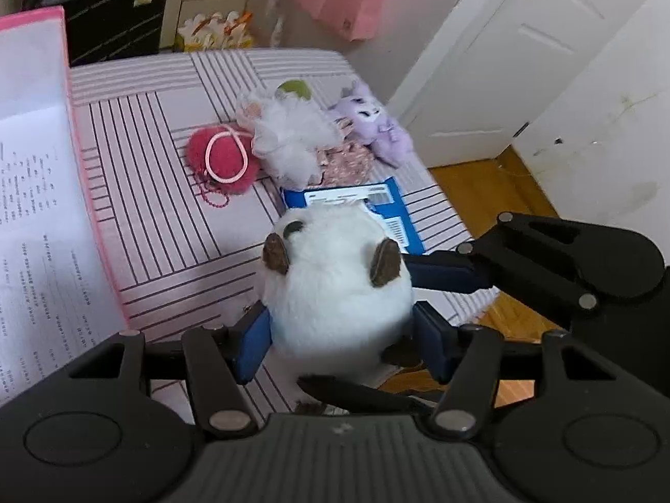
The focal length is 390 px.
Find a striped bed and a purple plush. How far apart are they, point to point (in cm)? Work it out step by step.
Striped bed: pixel (166, 221), depth ≈ 27.8 cm
Purple plush: pixel (377, 128), depth ≈ 39.5 cm
Offset across the image ≈ 19.9 cm
Depth offset = 39.5 − 27.8 = 11.7 cm
Total distance = √(offset across the image² + depth offset²) = √(19.9² + 11.7²) = 23.1 cm
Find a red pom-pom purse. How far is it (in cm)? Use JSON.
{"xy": [223, 157], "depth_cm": 29.6}
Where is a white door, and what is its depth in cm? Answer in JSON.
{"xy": [531, 25], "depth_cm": 88.0}
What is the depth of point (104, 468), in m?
0.039
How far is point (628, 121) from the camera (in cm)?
120.8
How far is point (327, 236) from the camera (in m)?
0.138
